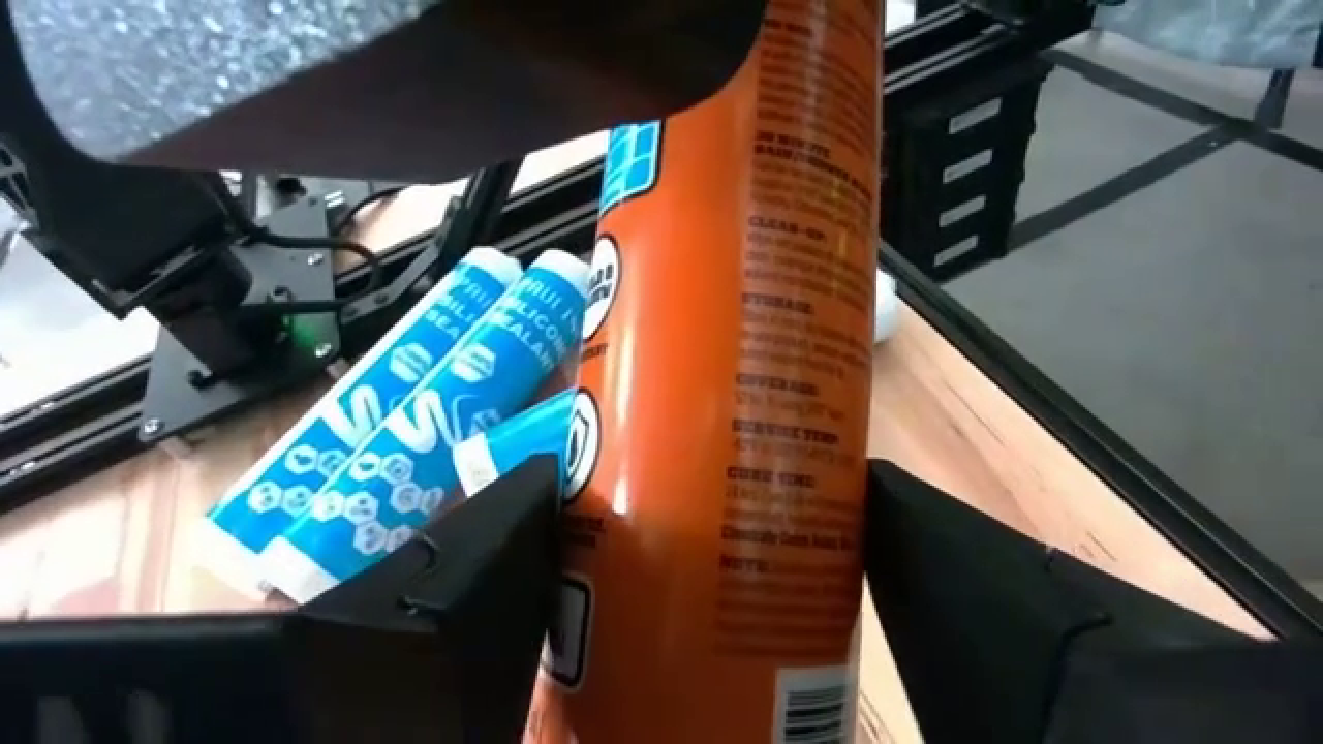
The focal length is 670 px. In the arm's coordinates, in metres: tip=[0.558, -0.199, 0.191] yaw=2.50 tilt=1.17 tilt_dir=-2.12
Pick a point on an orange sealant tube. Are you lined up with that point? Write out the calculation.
Orange sealant tube: at (745, 352)
Going straight down, the gripper lands at: (727, 494)
Gap right in the picture ~ 0.008 m
Gap up in the picture ~ 0.000 m
Picture right, in the arm's axes = (cos(yaw), sin(yaw)) = (cos(2.50), sin(2.50)) = (-0.801, 0.598)
Picture up, in the arm's axes = (-sin(yaw), cos(yaw)) = (-0.598, -0.801)
Move = gap right * picture right + gap up * picture up = 0.008 * (-0.801, 0.598) + 0.000 * (-0.598, -0.801) = (-0.006, 0.005) m
New position = tip + move = (0.558, -0.199) + (-0.006, 0.005) = (0.552, -0.194) m
Length of the move = sqrt((-0.006)**2 + 0.005**2) = 0.008 m
Lined up (within 0.02 m)? 0.008 < 0.02, so yes
